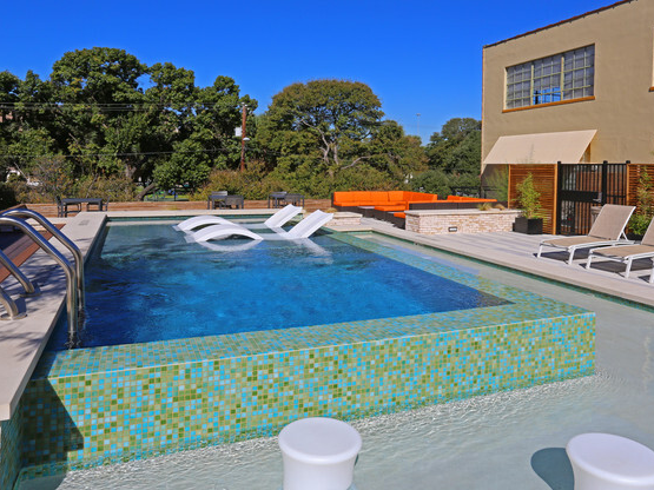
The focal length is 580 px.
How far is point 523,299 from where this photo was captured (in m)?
5.79

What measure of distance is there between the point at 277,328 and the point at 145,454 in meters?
2.40

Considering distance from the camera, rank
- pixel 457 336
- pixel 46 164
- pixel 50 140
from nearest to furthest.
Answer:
pixel 457 336
pixel 46 164
pixel 50 140

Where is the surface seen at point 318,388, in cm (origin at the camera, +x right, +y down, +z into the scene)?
(-6, 103, 418)

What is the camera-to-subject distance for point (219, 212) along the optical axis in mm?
17021

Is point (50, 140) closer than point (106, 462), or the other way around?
point (106, 462)

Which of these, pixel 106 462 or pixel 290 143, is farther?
pixel 290 143

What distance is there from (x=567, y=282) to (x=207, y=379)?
6.11m

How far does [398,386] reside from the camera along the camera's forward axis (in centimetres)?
441

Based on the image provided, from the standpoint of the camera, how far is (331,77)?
4492cm

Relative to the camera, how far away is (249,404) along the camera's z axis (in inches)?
156

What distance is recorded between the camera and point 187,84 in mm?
39274

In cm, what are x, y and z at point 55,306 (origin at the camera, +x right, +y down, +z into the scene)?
(-220, 50, 476)

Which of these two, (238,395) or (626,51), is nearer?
(238,395)

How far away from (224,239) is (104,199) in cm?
974

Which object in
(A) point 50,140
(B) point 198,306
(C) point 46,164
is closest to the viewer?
(B) point 198,306

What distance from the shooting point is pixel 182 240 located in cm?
1233

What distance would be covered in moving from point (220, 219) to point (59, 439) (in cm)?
1018

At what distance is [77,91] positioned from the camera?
37.1m

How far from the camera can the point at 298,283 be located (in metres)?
8.13

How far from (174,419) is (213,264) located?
584 centimetres

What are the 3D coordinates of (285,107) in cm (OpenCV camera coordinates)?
(-309, -1030, 4377)

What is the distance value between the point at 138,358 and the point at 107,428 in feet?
1.50
